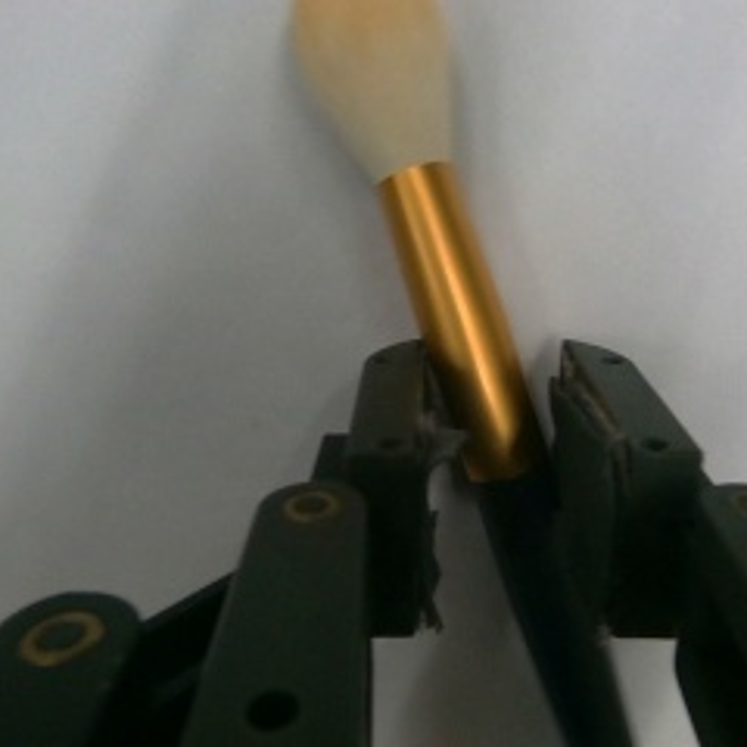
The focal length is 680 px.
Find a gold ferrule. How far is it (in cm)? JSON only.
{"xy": [443, 269], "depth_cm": 8.7}
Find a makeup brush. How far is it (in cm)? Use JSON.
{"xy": [371, 42], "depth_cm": 9.9}
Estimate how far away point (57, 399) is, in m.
0.11
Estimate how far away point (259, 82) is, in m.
0.11
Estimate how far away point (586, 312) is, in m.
0.11
